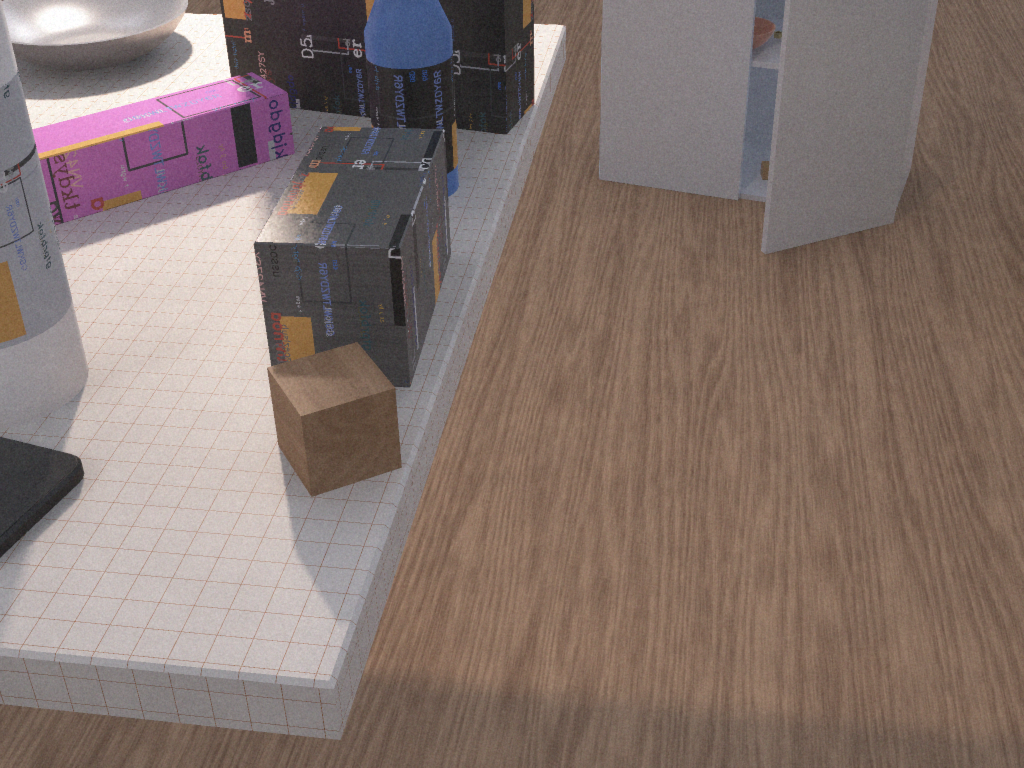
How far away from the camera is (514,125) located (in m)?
0.867

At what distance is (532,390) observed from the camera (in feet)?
6.387

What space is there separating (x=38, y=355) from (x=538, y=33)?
1.840ft

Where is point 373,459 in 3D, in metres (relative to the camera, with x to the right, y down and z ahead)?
(-0.058, 0.032, 0.550)

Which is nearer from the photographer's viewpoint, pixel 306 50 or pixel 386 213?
pixel 386 213

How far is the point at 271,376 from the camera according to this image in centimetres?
54.9

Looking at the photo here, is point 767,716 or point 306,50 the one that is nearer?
point 306,50

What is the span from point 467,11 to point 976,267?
64.38 inches

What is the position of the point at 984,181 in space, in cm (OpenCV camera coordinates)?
(90.8, -38.9, 251.5)

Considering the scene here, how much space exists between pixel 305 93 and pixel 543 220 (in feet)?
5.044

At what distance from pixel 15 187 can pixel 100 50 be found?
42.4cm

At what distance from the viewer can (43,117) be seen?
2.944ft

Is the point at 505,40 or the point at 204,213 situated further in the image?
the point at 505,40

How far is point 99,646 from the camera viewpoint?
474mm

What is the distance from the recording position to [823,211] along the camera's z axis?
7.504ft

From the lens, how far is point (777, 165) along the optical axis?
7.190ft

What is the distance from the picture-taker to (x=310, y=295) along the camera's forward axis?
588 millimetres

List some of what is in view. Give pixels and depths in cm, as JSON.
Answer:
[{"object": "box", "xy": [162, 144], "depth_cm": 77.8}, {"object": "cube", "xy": [335, 418], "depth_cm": 53.0}]
